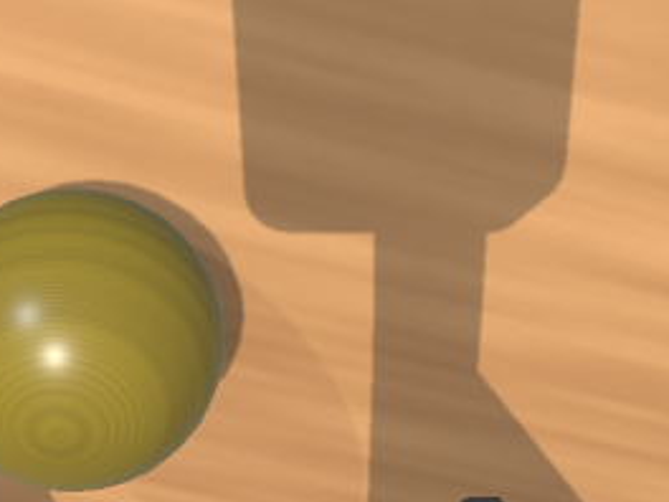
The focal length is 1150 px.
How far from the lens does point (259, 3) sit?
0.15 metres

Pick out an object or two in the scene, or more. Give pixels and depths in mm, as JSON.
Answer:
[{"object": "ball", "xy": [72, 341], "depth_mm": 128}]

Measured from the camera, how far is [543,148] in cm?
16.3

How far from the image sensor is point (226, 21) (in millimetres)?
149

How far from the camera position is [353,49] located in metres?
0.15

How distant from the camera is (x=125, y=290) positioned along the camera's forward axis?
0.432 ft
